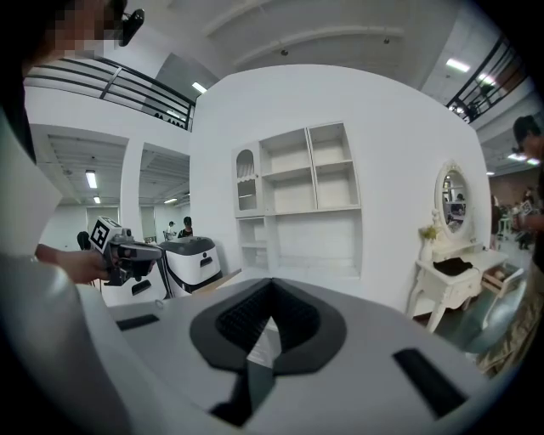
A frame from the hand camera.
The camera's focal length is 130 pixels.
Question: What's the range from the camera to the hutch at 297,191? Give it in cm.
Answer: 111.4 cm.

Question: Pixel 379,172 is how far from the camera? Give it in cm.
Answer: 81.4 cm.

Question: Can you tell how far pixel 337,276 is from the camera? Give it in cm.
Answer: 82.7 cm.

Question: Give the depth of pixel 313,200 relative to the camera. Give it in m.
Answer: 1.063 m.

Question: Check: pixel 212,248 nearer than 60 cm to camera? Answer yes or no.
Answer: No.

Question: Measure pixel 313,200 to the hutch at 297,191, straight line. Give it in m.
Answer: 0.156 m.

